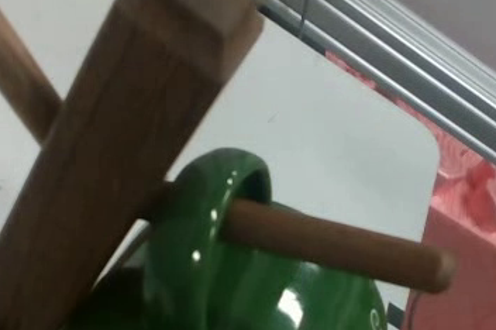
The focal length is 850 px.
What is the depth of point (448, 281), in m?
0.164
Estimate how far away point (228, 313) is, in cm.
18.5
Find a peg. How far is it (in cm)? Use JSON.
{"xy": [334, 244], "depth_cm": 17.0}
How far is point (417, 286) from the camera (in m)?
0.165
